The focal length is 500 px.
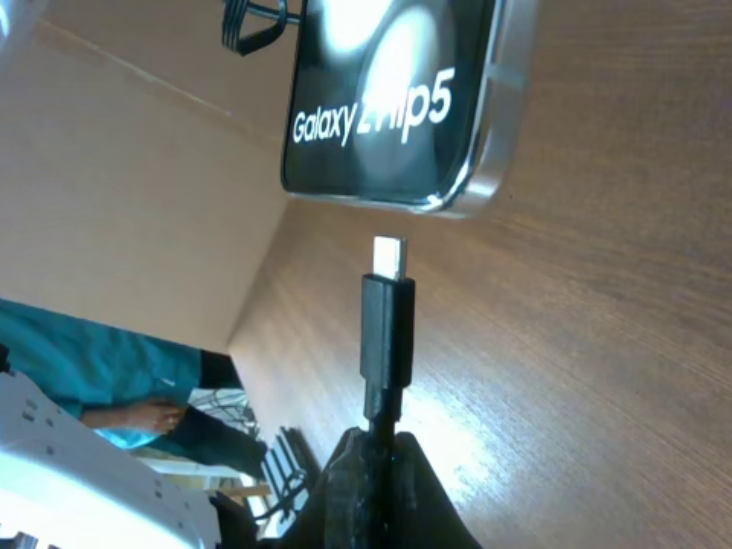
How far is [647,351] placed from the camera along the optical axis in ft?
0.999

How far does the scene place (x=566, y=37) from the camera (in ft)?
1.473

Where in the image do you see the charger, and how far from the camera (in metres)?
(388, 336), 0.084 metres

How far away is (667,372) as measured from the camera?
291 millimetres

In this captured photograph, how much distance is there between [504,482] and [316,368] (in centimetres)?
32.7

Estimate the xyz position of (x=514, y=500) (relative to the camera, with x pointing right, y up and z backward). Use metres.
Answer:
(0.107, -0.163, -0.350)

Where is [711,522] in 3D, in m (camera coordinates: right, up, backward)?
(0.183, -0.131, -0.251)

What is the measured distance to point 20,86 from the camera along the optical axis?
2.302ft

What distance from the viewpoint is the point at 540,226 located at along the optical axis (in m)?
0.407

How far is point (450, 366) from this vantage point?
445 millimetres

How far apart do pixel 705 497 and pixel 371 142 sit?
0.290m

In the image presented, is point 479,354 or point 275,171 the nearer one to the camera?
point 479,354

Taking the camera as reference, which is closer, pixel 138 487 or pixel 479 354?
pixel 138 487

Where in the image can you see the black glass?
[378,92]

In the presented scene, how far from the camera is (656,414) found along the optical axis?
0.289 m

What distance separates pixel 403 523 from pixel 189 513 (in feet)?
1.206

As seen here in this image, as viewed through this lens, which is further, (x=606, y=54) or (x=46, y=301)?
(x=46, y=301)

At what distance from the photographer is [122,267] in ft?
2.719

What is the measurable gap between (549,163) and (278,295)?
0.510 metres
